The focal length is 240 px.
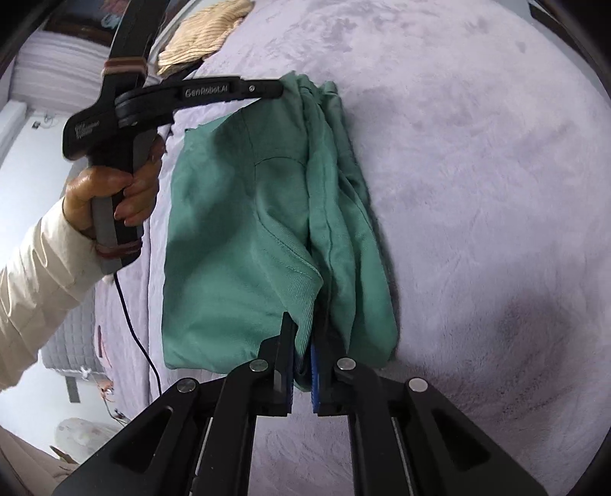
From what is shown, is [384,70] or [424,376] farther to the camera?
[384,70]

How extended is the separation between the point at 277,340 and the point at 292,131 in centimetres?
16.1

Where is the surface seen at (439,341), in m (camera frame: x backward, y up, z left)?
(-0.113, -0.047, -0.081)

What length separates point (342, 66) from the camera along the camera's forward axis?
0.204 m

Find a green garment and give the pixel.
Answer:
(244, 237)

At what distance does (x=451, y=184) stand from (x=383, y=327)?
0.104 metres

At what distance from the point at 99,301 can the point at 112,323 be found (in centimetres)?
42.1

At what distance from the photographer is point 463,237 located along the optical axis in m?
0.114

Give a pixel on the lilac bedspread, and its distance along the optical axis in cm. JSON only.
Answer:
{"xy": [477, 183], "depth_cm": 11.0}

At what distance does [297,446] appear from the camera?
15.8cm

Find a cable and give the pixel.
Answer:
[129, 316]

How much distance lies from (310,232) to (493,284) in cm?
11.6

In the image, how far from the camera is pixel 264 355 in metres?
0.088

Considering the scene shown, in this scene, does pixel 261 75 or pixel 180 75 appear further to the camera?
pixel 180 75

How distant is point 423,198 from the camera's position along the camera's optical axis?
13.8 centimetres

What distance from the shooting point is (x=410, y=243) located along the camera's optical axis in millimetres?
140

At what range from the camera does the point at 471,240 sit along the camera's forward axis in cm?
11.0

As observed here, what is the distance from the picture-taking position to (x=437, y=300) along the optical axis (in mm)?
120

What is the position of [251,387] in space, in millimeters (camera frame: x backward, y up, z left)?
(-68, -42, 15)

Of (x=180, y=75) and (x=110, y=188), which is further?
(x=180, y=75)
